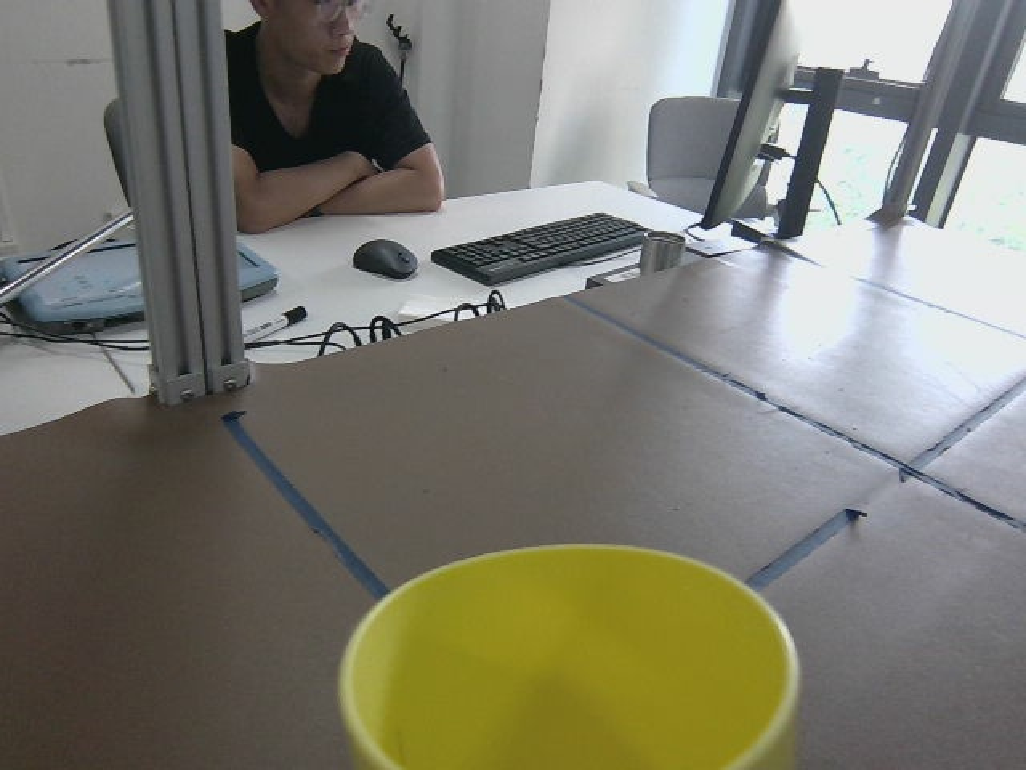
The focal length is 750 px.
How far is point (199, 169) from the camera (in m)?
0.496
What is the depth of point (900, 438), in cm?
61.8
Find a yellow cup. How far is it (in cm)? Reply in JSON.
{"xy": [557, 656], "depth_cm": 15.9}
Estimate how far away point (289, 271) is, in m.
1.062
